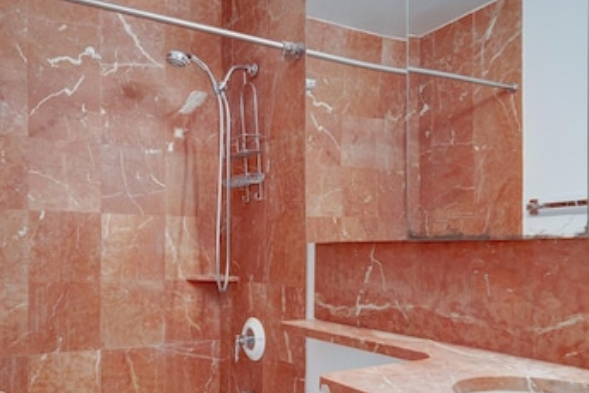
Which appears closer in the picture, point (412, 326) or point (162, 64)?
point (412, 326)

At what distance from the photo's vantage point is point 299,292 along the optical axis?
1979 millimetres

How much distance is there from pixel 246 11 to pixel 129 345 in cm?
170

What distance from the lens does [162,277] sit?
7.84ft

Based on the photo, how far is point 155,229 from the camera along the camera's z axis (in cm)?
239

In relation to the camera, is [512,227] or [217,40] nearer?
[512,227]

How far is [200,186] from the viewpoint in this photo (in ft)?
8.34

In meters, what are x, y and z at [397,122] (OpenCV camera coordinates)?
(0.32, -0.23, 1.72)

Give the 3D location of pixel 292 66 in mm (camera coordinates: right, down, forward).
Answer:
(-20, -522, 2136)

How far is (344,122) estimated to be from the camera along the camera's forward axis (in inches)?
75.6

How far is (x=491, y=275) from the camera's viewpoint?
4.43ft

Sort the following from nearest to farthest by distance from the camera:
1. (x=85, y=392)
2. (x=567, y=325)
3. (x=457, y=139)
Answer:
(x=567, y=325) → (x=457, y=139) → (x=85, y=392)

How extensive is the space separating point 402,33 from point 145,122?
1272 mm

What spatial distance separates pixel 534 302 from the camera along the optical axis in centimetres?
124

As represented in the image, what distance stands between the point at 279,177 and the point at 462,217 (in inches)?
35.4

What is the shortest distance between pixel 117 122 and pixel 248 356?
125 centimetres

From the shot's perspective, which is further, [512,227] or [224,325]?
[224,325]

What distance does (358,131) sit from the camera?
73.6 inches

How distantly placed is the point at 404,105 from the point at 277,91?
70 centimetres

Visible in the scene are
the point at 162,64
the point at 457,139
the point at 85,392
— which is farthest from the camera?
the point at 162,64

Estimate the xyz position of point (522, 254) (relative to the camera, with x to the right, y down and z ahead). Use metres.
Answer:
(0.55, 0.15, 1.29)

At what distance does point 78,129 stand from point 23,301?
0.80 m

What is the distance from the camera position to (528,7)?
137 cm
